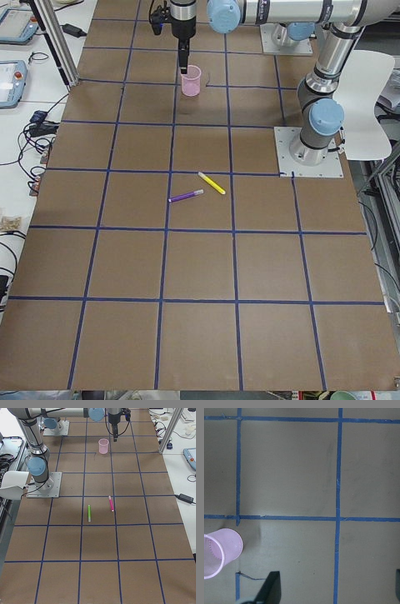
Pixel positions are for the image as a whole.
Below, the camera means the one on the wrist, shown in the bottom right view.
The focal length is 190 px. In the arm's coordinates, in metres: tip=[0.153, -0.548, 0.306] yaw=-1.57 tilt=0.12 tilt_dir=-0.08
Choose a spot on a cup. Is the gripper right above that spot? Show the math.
Cup: pixel (214, 551)
Spot straight below the gripper: (327, 531)
Gap right in the picture ≈ -0.278 m
Gap up in the picture ≈ -0.043 m
Picture right, in the arm's axes = (cos(yaw), sin(yaw)) = (cos(-1.57), sin(-1.57)) = (0.001, -1.000)
Picture up, in the arm's axes = (-sin(yaw), cos(yaw)) = (1.000, 0.001)
Move = gap right * picture right + gap up * picture up = -0.278 * (0.001, -1.000) + (-0.043) * (1.000, 0.001) = (-0.043, 0.278) m
Target = tip + move = (0.153, -0.548) + (-0.043, 0.278) = (0.110, -0.270) m
Distance to move = sqrt((-0.043)^2 + 0.278^2) = 0.281 m
Lined up (within 0.02 m)? 0.281 >= 0.02, so no
